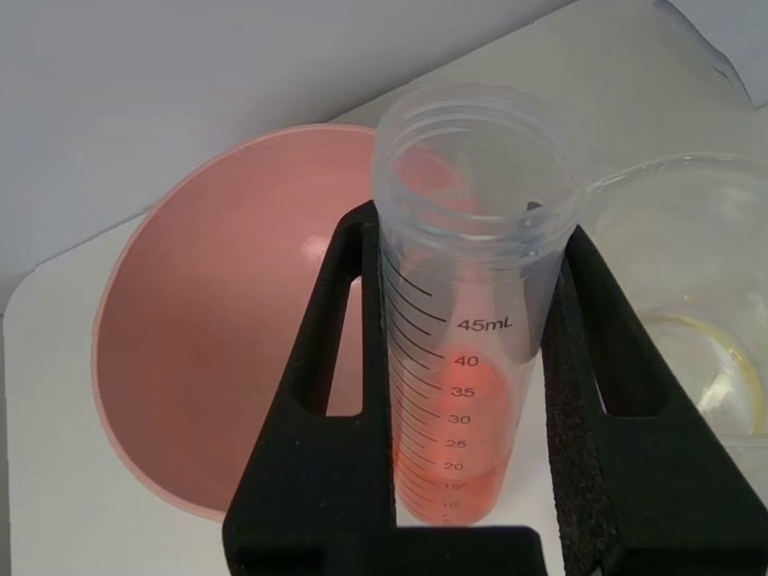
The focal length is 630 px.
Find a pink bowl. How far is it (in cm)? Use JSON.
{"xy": [216, 270], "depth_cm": 28.1}
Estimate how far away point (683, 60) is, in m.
0.319
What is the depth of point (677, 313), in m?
0.259
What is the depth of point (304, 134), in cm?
25.8
